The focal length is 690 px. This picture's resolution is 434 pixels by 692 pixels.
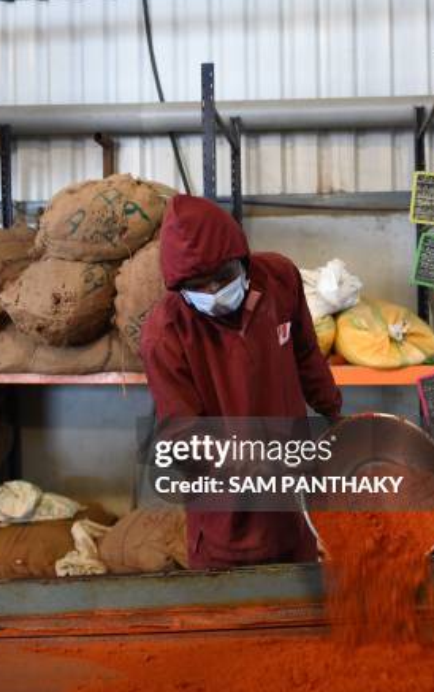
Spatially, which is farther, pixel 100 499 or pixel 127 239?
pixel 100 499

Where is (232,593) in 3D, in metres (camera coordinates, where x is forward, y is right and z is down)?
(1.43, 0.03, 0.50)

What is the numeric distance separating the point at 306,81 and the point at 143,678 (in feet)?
8.90

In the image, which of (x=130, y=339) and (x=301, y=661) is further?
(x=130, y=339)

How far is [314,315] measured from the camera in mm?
2465

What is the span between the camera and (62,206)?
2390 millimetres

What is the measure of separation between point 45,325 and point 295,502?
4.04 feet

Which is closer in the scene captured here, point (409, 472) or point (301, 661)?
point (301, 661)

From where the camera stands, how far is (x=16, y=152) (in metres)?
3.30

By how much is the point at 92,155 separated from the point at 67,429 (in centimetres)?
133

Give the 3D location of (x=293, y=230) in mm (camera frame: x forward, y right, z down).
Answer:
(3200, 362, -546)

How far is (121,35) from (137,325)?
1.67m

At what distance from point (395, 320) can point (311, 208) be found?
0.90 meters

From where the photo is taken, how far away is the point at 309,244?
126 inches

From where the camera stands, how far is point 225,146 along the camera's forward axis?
125 inches

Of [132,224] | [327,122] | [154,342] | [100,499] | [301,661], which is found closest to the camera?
[301,661]

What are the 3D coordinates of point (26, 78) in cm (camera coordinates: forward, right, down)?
(332, -94, -132)

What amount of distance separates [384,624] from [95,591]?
571mm

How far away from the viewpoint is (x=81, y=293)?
235 centimetres

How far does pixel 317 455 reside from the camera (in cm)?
143

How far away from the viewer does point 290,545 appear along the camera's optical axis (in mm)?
1841

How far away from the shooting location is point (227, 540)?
1.76 meters

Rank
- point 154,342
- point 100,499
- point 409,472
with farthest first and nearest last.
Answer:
point 100,499 > point 154,342 > point 409,472
